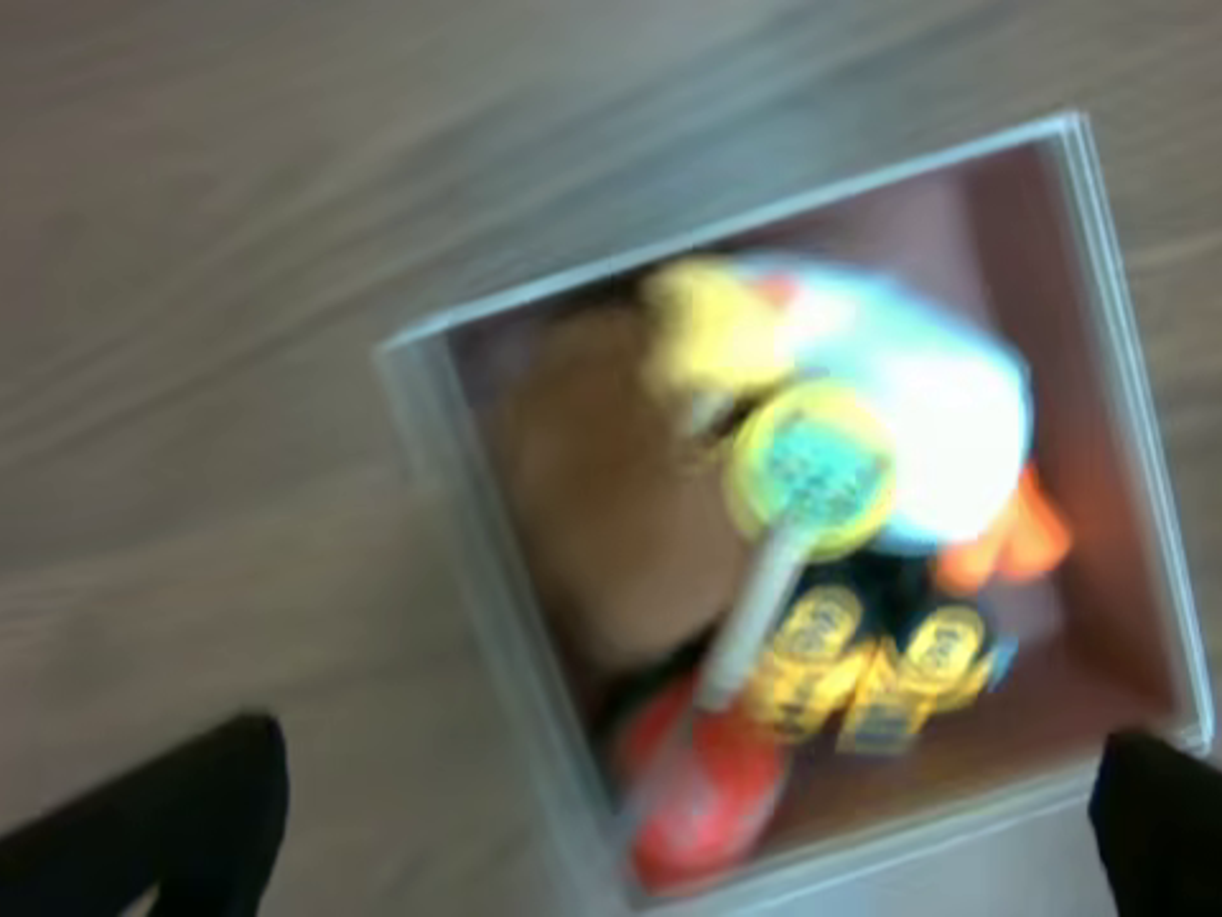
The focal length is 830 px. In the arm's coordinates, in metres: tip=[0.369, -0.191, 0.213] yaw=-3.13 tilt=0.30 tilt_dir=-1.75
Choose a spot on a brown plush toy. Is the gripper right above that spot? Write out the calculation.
Brown plush toy: pixel (632, 543)
Spot straight below the gripper: (668, 495)
Offset right in the picture: about -0.010 m
Offset up in the picture: about -0.015 m
Picture right, in the arm's axes = (cos(yaw), sin(yaw)) = (cos(-3.13), sin(-3.13)) = (-1.000, -0.012)
Picture up, in the arm's axes = (-sin(yaw), cos(yaw)) = (0.012, -1.000)
Move = offset right * picture right + offset up * picture up = -0.010 * (-1.000, -0.012) + (-0.015) * (0.012, -1.000) = (0.010, 0.015) m
Goal = tip + move = (0.369, -0.191) + (0.010, 0.015) = (0.379, -0.176) m
Distance to move = sqrt(0.010^2 + 0.015^2) = 0.018 m
Lined up (within 0.02 m)? 0.018 < 0.02, so yes
